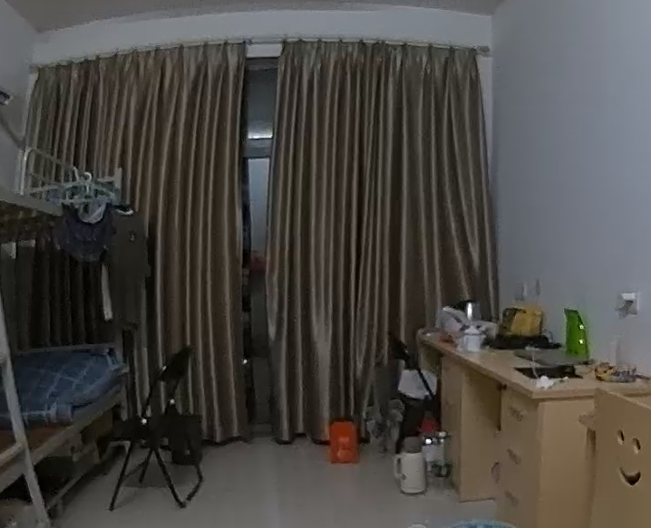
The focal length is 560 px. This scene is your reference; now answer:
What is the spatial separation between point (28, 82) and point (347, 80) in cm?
232.7

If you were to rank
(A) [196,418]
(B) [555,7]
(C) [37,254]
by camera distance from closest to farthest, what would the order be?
1. (B) [555,7]
2. (A) [196,418]
3. (C) [37,254]

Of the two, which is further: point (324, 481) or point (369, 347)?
point (369, 347)

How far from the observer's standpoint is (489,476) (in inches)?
92.26

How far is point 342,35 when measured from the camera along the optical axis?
366.8 cm

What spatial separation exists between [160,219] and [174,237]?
159mm

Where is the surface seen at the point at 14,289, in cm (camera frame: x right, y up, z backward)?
(-217.8, -3.5, -346.3)

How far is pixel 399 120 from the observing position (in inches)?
142.65

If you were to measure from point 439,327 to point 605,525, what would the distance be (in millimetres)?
2376

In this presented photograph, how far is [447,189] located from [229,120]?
4.947 ft

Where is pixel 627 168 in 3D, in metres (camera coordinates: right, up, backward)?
(1.168, 0.437, -1.993)

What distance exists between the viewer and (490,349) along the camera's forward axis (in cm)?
259.4

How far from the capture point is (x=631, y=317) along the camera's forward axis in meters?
1.918

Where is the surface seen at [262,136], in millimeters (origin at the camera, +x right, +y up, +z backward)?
(-452, 881, -3762)

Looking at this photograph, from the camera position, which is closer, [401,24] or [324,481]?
[324,481]

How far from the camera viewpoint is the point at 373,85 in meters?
3.634

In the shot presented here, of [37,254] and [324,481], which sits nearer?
[324,481]

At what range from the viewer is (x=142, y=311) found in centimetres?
348.1

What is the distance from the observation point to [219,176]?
11.797 feet

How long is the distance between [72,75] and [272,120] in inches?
61.19

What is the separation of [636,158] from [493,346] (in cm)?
116.6

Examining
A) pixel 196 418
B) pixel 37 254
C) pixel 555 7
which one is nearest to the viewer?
pixel 555 7

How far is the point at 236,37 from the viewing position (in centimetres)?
365.0
